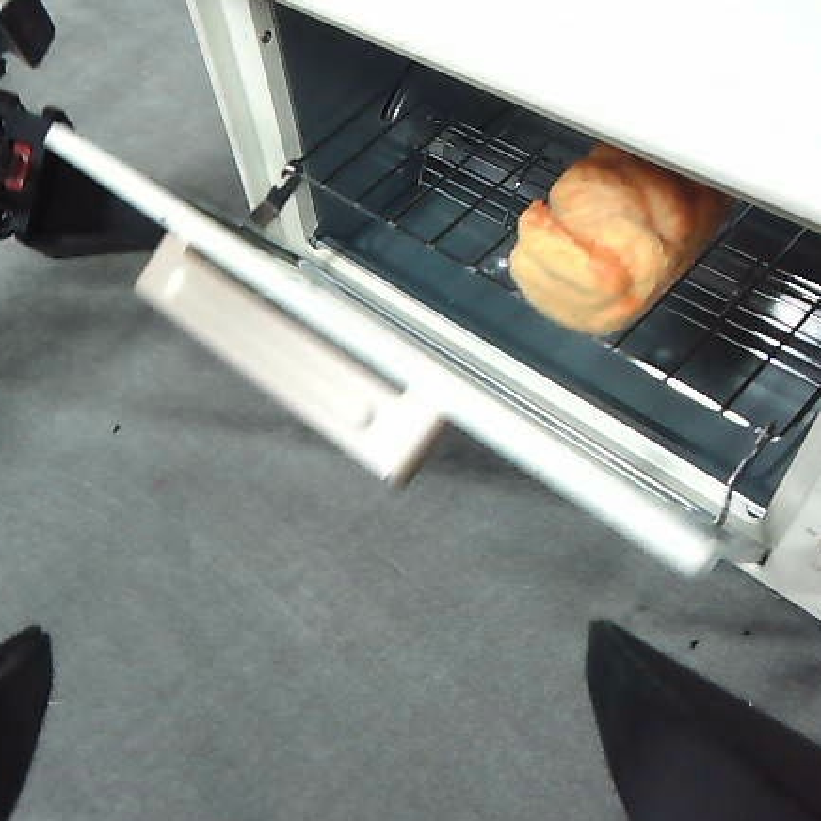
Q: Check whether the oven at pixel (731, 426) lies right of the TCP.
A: Yes
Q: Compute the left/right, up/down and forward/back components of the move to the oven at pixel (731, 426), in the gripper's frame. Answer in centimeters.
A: Move the gripper 19.1 cm to the right, 6.2 cm down and 26.7 cm forward.
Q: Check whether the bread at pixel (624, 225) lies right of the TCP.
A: Yes
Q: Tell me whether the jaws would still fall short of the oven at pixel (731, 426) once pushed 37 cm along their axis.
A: No
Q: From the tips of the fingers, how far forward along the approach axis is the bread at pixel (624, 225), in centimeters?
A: Around 21.0 cm to go.
